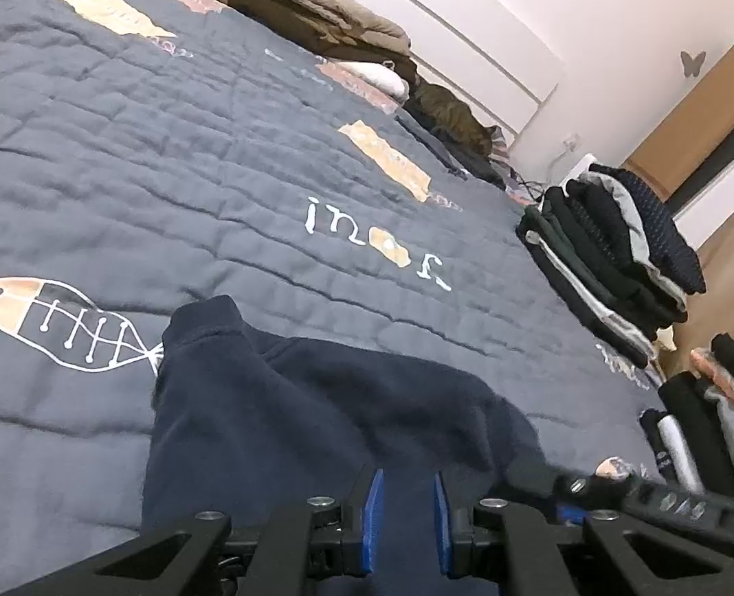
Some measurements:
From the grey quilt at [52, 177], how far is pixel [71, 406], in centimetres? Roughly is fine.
The distance is about 18 centimetres.

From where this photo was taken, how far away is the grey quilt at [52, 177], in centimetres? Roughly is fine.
Estimated at 29 centimetres.

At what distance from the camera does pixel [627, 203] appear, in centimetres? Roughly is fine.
About 90 centimetres from the camera.

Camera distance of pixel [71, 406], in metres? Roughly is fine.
Pixel [71, 406] sits about 0.20 metres away.

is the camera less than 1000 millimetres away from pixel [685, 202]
No

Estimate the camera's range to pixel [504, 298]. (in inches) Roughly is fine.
Looks like 26 inches.

